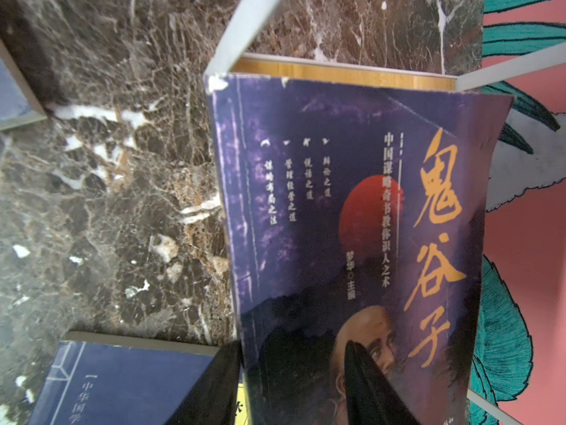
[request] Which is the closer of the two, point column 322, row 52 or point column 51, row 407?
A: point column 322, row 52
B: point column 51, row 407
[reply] B
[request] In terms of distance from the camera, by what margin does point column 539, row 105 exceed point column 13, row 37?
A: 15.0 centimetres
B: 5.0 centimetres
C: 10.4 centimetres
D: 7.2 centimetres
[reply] A
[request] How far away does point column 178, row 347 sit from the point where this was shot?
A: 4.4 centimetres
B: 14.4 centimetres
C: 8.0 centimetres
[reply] B
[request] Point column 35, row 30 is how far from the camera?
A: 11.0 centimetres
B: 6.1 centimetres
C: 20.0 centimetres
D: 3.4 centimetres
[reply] A
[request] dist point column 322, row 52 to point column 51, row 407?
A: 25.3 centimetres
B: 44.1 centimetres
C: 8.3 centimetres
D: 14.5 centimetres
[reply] A
